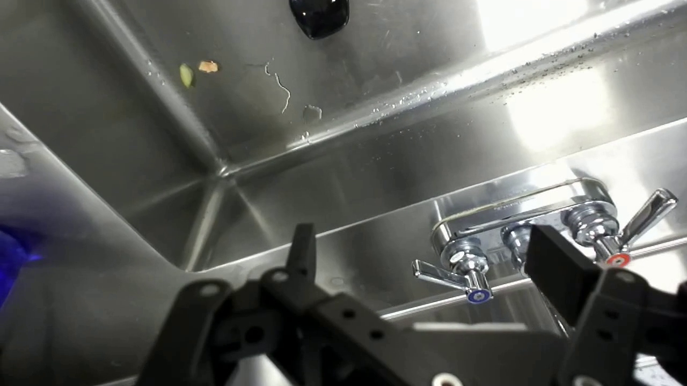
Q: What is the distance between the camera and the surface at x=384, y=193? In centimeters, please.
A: ~35.9 cm
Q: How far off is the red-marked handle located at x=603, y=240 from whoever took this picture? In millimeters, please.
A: ~298 mm
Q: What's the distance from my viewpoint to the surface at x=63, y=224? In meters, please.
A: ~0.341 m
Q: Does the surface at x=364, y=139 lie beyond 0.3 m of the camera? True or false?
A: True
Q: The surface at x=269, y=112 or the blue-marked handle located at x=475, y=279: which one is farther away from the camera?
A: The surface at x=269, y=112
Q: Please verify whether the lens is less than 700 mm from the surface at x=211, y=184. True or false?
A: True
